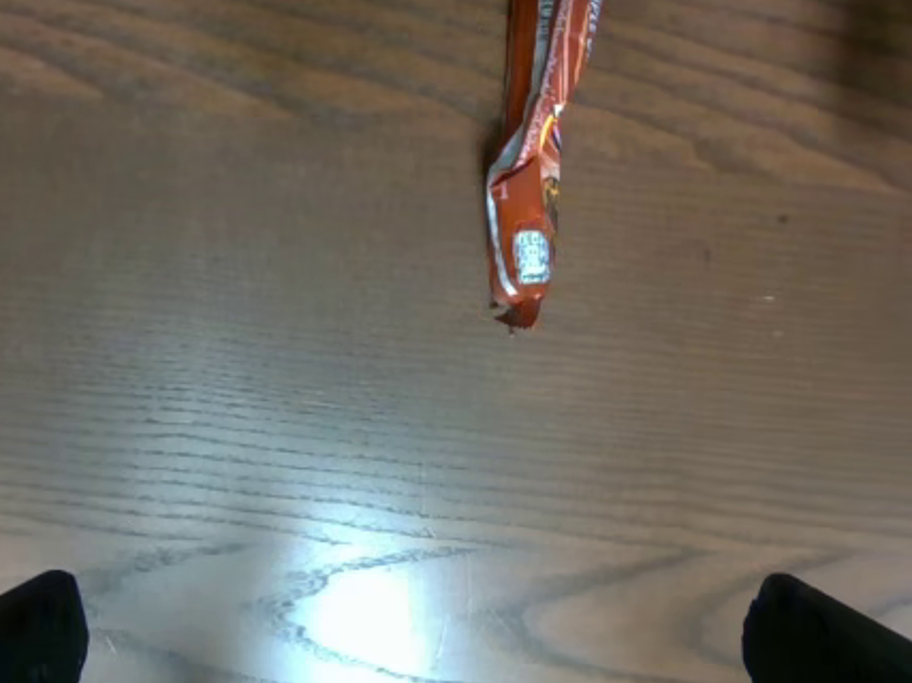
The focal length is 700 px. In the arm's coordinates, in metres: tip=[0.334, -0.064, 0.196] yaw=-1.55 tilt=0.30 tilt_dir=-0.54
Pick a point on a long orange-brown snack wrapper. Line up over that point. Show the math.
Long orange-brown snack wrapper: at (567, 33)
Going straight down, the gripper lands at: (333, 349)
Gap right in the image ≈ 0.080 m
Gap up in the image ≈ 0.119 m
Image right, in the arm's axes = (cos(yaw), sin(yaw)) = (cos(-1.55), sin(-1.55)) = (0.021, -1.000)
Image up, in the arm's axes = (-sin(yaw), cos(yaw)) = (1.000, 0.021)
Move = gap right × image right + gap up × image up = 0.080 × (0.021, -1.000) + 0.119 × (1.000, 0.021) = (0.121, -0.078) m
New position = tip + move = (0.334, -0.064) + (0.121, -0.078) = (0.455, -0.142) m
Length of the move = √(0.121² + (-0.078)²) = 0.144 m
Lined up already (within 0.02 m)? 0.144 ≥ 0.02, so no
